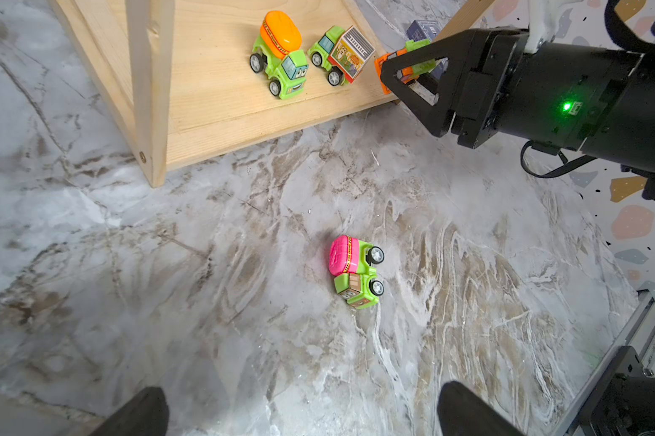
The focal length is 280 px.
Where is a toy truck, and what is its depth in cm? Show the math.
Pixel: (277, 56)
Edges: (253, 47), (307, 62)
Size in pixels = √((307 − 253)² + (62 − 47)²) = 56 px
Physical size ≈ 4.6 cm
Depth = focal length × physical size ÷ size in pixels = 280 × 4.6 ÷ 56 = 23.0 cm
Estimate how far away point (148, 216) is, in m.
0.18
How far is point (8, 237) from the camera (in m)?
0.15
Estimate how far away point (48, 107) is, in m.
0.18
